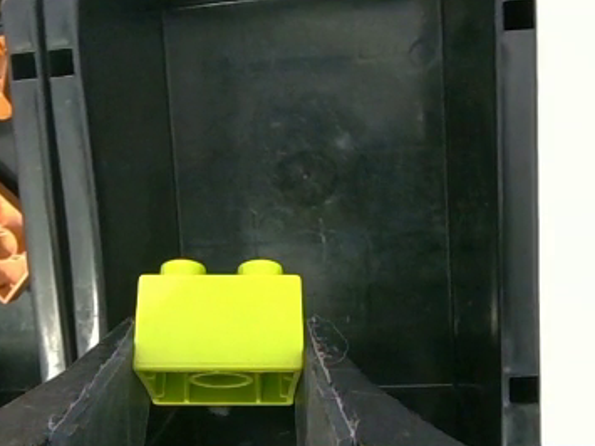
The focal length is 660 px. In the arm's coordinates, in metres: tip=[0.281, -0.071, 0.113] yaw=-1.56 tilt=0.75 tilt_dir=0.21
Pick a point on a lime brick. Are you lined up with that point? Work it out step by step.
Lime brick: at (218, 334)
Spot straight below the gripper: (222, 334)
Offset right in the image ~ 0.002 m
Offset up in the image ~ 0.004 m
Image right, in the arm's axes = (cos(yaw), sin(yaw)) = (cos(-1.56), sin(-1.56)) = (0.011, -1.000)
Image up, in the arm's axes = (-sin(yaw), cos(yaw)) = (1.000, 0.011)
Move = offset right * image right + offset up * image up = 0.002 * (0.011, -1.000) + 0.004 * (1.000, 0.011) = (0.004, -0.002) m
Target = tip + move = (0.281, -0.071) + (0.004, -0.002) = (0.285, -0.073) m
Length of the move = sqrt(0.004**2 + (-0.002)**2) = 0.004 m
Lined up (within 0.02 m)? 0.004 < 0.02, so yes
